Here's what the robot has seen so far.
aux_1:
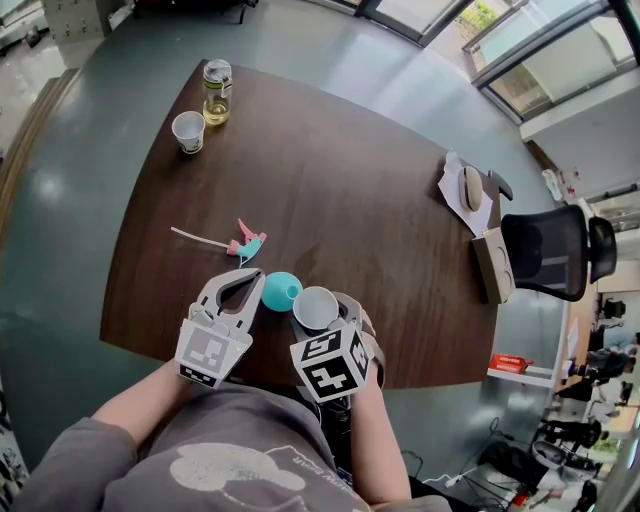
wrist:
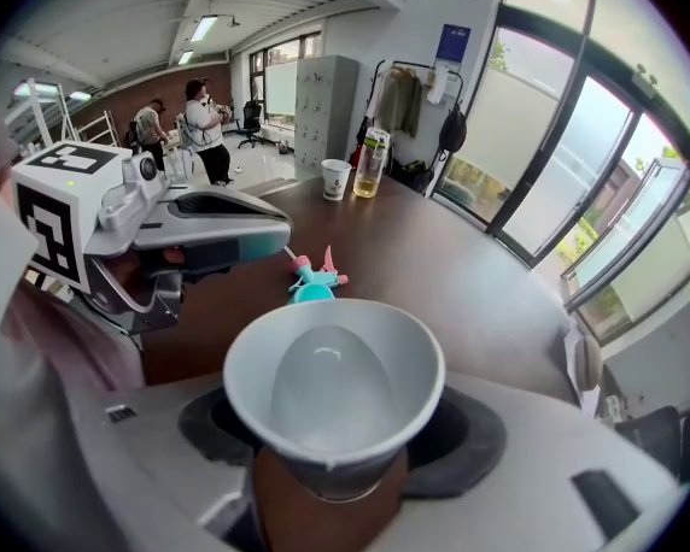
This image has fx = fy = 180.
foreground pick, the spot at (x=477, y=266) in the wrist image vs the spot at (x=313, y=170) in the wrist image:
The spot at (x=477, y=266) in the wrist image
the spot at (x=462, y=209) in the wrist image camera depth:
220.4 centimeters
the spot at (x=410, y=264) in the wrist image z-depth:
34.7 centimeters
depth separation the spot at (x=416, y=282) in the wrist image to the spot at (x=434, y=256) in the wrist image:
5.8 centimeters
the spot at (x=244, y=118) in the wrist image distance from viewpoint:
357.9 centimeters
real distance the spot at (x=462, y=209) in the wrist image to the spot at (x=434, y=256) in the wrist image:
248.3 centimeters
